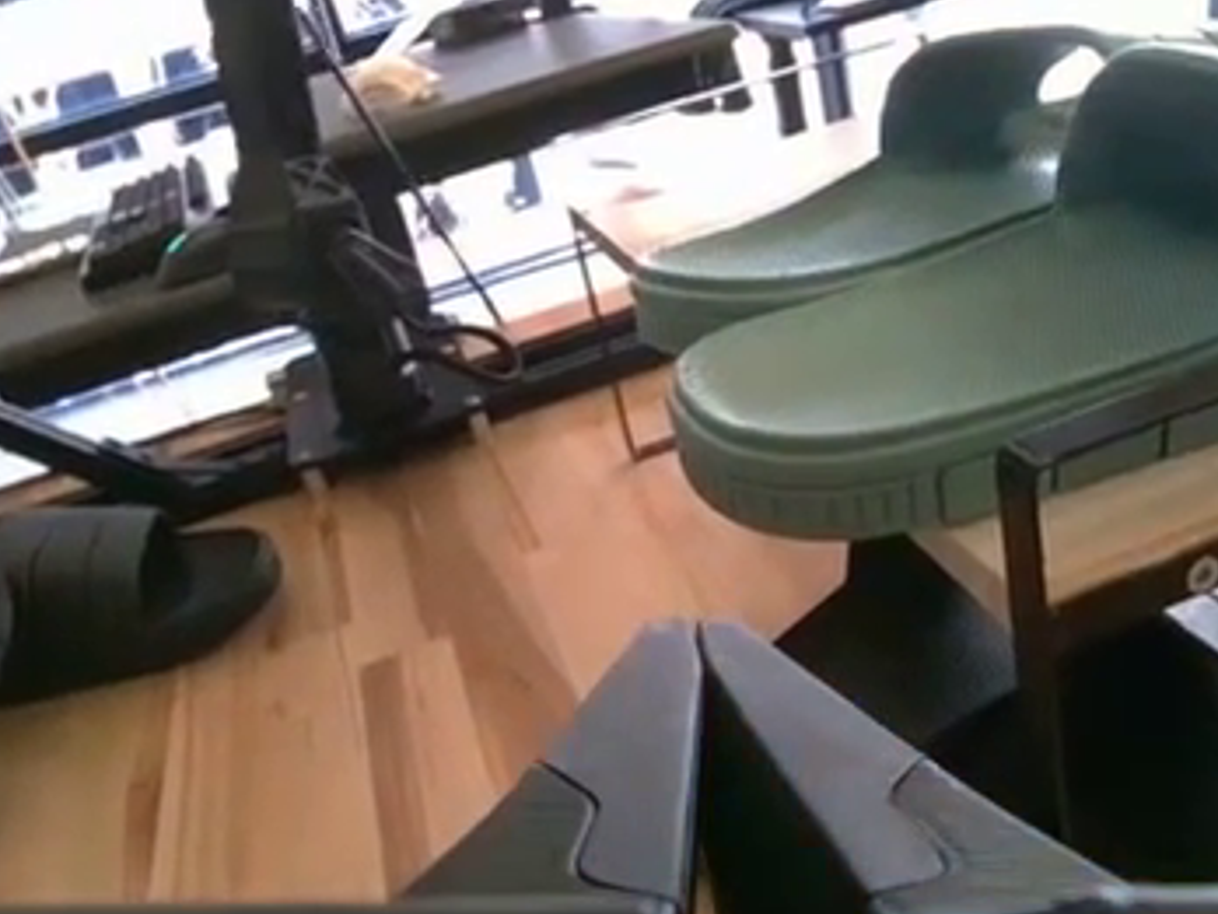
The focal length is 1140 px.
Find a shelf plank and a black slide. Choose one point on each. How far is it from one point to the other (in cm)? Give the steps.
Shelf plank: pixel (1184, 502), depth ≈ 23.0 cm
Black slide: pixel (141, 590), depth ≈ 56.2 cm
Difference across the image ≈ 35.0 cm
Depth difference = 56.2 - 23.0 = 33.2 cm
Straight-line distance = √(difference across the image² + depth difference²) = √(35.0² + 33.2²) = 48.2 cm
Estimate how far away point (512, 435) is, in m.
0.704
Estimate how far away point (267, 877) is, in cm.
40.8
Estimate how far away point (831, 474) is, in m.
0.234
